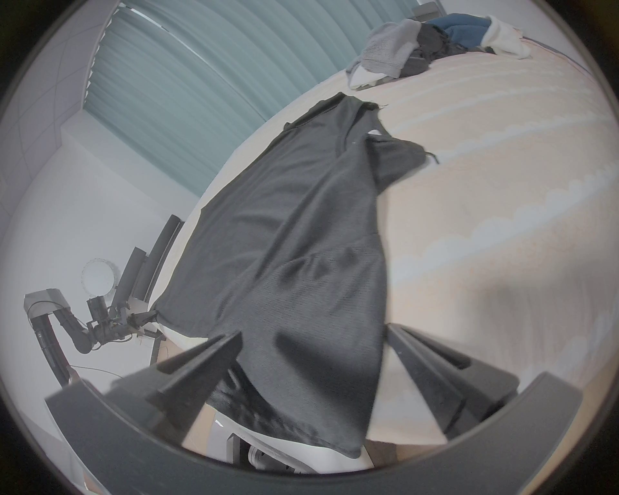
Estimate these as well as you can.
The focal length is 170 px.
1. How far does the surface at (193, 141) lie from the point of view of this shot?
approx. 155.0 cm
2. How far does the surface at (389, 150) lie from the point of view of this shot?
approx. 12.1 cm
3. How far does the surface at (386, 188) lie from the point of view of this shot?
approx. 12.2 cm
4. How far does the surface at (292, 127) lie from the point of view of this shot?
approx. 33.4 cm
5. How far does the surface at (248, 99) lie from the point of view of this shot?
approx. 117.9 cm
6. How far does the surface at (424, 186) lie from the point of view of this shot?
approx. 10.1 cm
